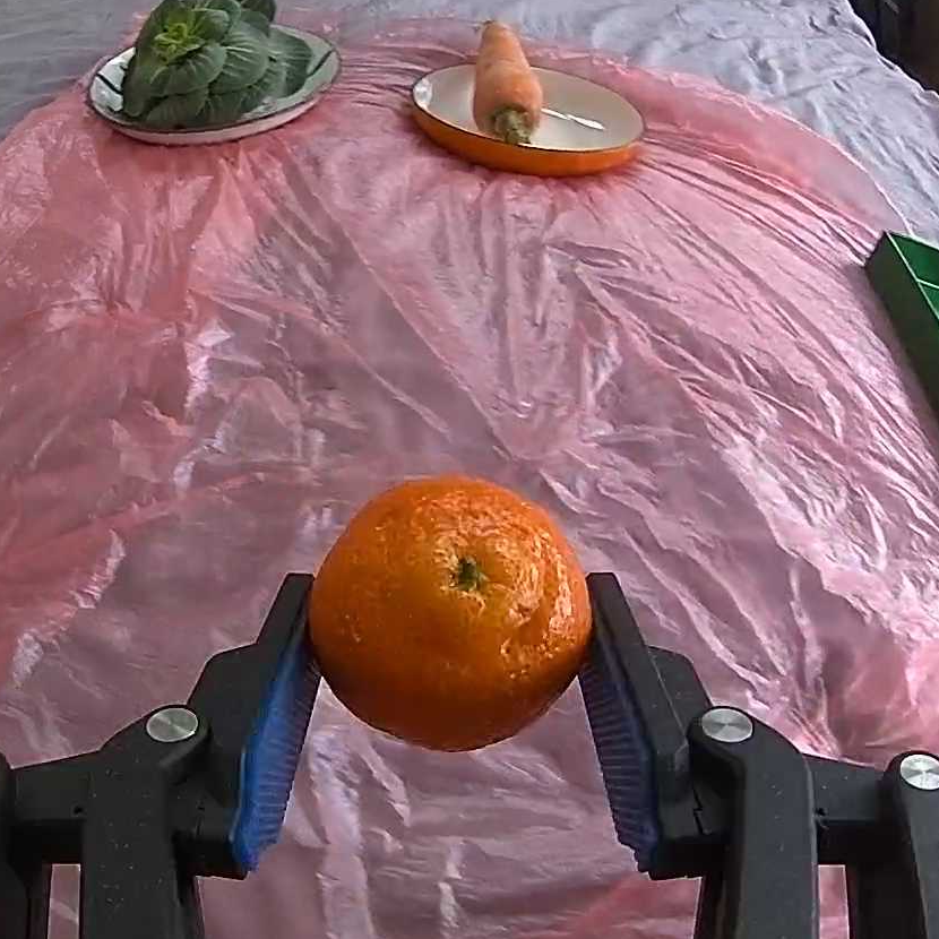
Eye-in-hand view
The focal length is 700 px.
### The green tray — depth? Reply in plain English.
14.1 inches.

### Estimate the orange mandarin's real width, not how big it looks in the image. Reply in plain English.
It measures about 1.7 inches.

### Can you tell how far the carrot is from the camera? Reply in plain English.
The carrot sits about 16.6 inches away.

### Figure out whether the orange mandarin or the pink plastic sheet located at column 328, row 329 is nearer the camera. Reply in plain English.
the orange mandarin

